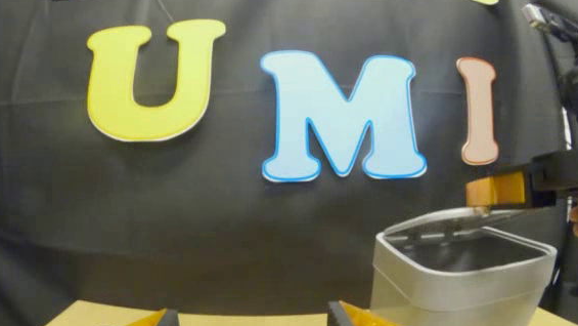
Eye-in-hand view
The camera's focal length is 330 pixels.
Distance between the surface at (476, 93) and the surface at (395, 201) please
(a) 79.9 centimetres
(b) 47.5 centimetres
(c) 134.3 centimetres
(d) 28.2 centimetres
(b) 47.5 centimetres
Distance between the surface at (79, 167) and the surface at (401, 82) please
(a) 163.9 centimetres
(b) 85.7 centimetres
(b) 85.7 centimetres
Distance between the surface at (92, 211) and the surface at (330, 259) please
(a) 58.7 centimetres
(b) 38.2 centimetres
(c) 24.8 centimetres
(a) 58.7 centimetres
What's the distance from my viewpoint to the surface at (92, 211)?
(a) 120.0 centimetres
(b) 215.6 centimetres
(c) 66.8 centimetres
(c) 66.8 centimetres
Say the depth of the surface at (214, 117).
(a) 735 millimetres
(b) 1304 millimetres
(a) 735 millimetres
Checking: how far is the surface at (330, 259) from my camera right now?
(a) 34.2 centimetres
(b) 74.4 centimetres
(b) 74.4 centimetres
